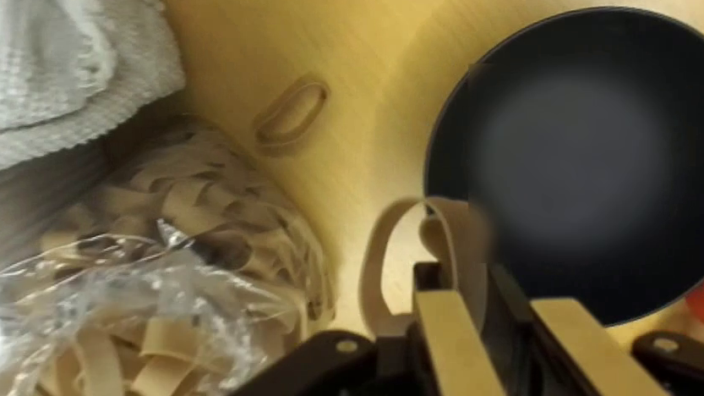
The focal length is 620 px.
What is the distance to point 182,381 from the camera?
0.707 ft

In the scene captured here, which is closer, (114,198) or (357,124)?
(114,198)

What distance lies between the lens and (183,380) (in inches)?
8.48

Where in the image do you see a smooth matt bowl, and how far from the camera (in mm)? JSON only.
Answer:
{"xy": [586, 162], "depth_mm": 382}

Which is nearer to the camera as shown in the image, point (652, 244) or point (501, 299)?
point (501, 299)

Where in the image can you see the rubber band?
(457, 234)

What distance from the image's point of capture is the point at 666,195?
0.37 m

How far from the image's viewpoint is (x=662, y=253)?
36.0 cm

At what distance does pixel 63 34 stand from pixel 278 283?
0.14m

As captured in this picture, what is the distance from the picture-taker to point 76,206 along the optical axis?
0.948 feet

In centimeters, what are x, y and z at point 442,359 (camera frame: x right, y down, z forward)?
(1.6, 2.8, 10.8)

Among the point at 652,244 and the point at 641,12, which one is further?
the point at 652,244

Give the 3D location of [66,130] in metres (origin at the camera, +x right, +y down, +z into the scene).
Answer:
(-0.120, -0.028, 0.261)

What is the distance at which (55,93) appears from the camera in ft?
0.84

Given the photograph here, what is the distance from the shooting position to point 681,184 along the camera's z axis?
36.2cm

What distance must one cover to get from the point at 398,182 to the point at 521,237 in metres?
0.09

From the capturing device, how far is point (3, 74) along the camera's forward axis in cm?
23.8

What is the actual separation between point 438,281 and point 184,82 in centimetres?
24.4

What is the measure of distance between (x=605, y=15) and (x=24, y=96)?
27.3 cm
